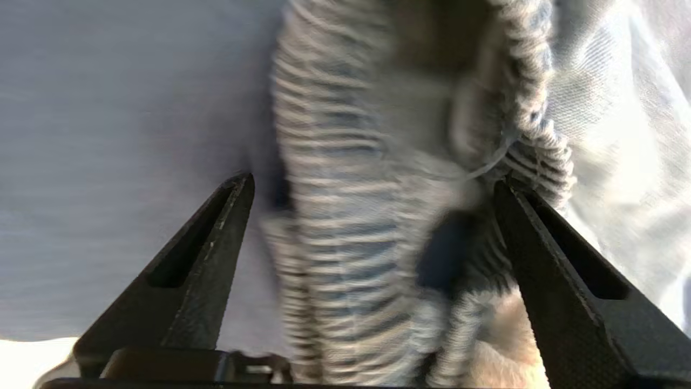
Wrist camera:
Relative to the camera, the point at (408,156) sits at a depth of 13 centimetres.
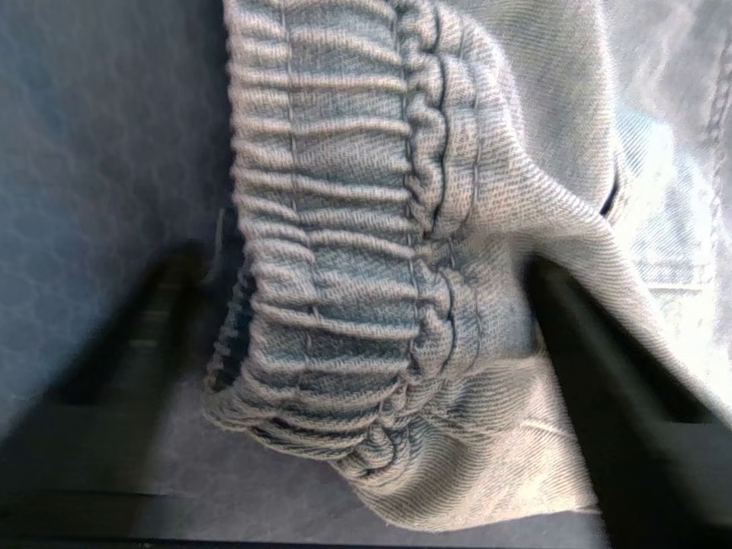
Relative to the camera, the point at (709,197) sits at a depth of 21 centimetres.
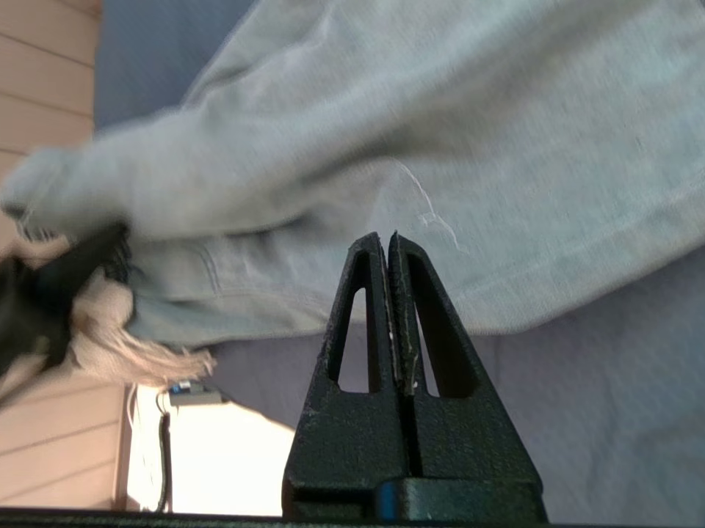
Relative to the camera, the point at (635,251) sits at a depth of 22 centimetres.
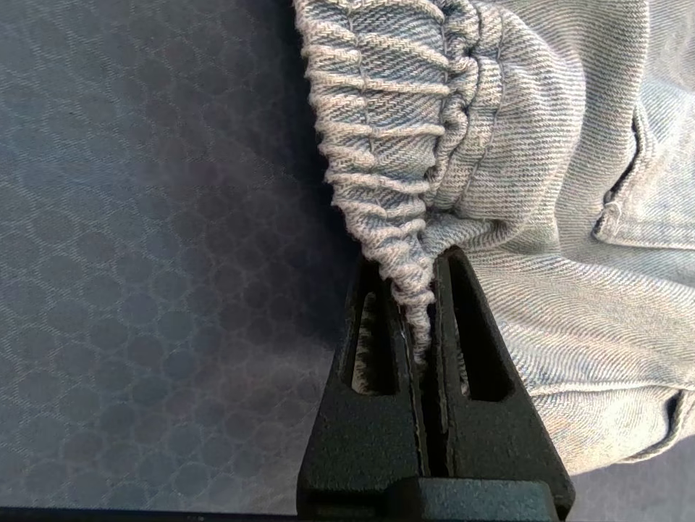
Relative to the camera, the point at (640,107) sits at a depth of 15 centimetres.
